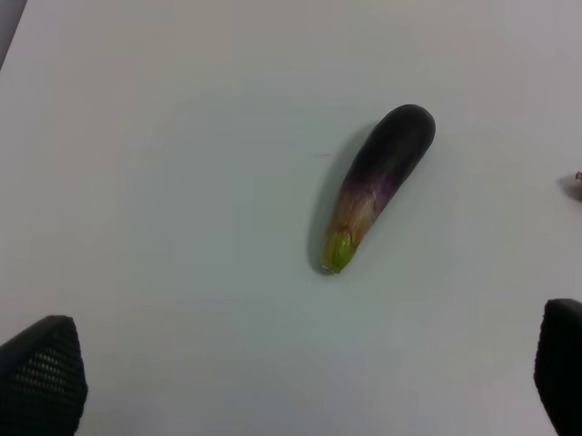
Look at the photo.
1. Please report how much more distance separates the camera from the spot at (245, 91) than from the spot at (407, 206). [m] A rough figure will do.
0.07 m
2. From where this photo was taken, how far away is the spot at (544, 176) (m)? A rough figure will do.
0.44 m
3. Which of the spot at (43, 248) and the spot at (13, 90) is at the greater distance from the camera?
the spot at (13, 90)
